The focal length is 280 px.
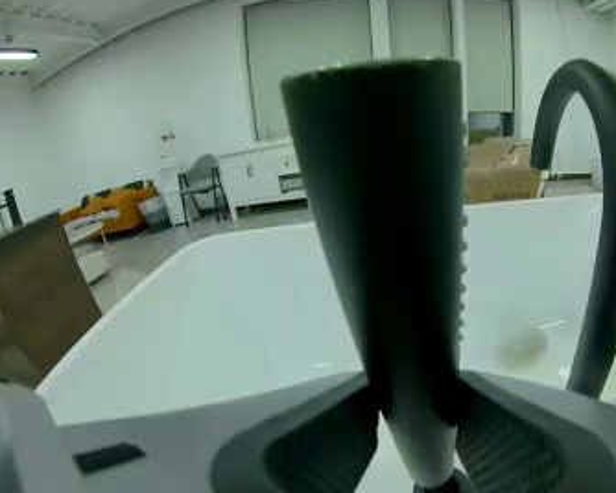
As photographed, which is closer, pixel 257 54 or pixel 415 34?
pixel 415 34

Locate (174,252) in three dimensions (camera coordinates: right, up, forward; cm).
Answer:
(-134.4, -6.0, 289.9)

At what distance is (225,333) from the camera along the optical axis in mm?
829

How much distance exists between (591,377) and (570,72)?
0.19 metres

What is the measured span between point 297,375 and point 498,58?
12.908ft

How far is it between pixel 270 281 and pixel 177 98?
3.72 m

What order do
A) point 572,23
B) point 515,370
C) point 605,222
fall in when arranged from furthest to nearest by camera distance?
1. point 572,23
2. point 515,370
3. point 605,222

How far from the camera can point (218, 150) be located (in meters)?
3.68

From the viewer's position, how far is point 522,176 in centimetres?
169.5

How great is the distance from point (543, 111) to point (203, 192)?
3711mm

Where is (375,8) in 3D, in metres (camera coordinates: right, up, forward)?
(0.556, 2.761, 2.583)

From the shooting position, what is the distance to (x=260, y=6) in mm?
2919

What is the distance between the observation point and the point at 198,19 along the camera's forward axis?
3.10 m

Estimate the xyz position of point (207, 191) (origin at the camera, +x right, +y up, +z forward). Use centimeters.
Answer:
(-123.2, 64.6, 349.7)

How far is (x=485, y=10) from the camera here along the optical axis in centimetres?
226.5

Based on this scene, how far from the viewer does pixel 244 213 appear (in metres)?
3.59

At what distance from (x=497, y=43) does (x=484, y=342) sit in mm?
3691

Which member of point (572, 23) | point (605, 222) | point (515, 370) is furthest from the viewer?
point (572, 23)

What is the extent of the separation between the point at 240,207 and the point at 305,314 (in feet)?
9.60

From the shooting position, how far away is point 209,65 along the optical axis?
3.30 metres

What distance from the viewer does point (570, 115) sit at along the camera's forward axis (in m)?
2.28

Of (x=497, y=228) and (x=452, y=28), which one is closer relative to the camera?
(x=497, y=228)
